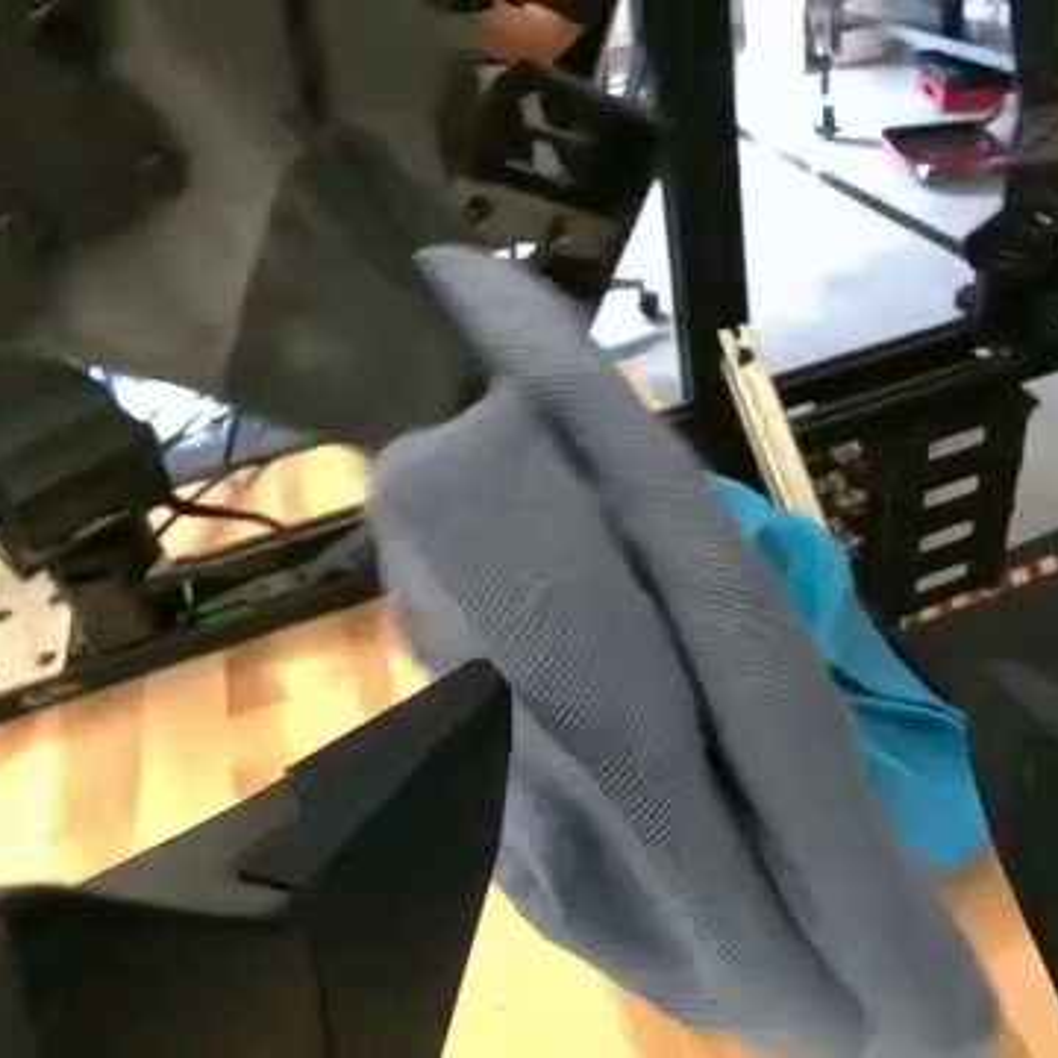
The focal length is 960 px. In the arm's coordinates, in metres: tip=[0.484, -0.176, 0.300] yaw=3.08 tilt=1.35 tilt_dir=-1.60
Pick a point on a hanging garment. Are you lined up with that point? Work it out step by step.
Hanging garment: pixel (648, 733)
Going straight down, the gripper lands at: (745, 712)
Gap right in the image ≈ -0.012 m
Gap up in the image ≈ -0.002 m
Image right, in the arm's axes = (cos(yaw), sin(yaw)) = (cos(3.08), sin(3.08)) = (-0.998, 0.062)
Image up, in the arm's axes = (-sin(yaw), cos(yaw)) = (-0.062, -0.998)
Move = gap right · image right + gap up · image up = -0.012 · (-0.998, 0.062) + (-0.002) · (-0.062, -0.998) = (0.012, 0.001) m
Target = tip + move = (0.484, -0.176) + (0.012, 0.001) = (0.496, -0.175) m
Distance to move = √(0.012² + 0.001²) = 0.012 m
Lined up (within 0.02 m)? 0.012 < 0.02, so yes
